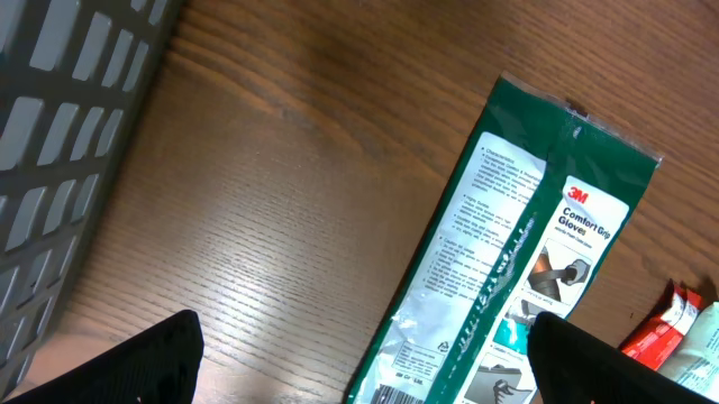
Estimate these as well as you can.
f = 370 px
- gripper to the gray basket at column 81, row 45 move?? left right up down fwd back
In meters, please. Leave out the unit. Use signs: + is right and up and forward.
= [-0.104, 0.066, 0.076]
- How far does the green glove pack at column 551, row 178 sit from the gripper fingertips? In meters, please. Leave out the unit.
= 0.212
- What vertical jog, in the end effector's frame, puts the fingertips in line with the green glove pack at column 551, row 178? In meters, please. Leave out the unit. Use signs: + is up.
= -0.024
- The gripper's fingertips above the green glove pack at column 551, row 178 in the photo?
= no
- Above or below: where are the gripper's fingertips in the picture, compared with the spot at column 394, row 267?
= below
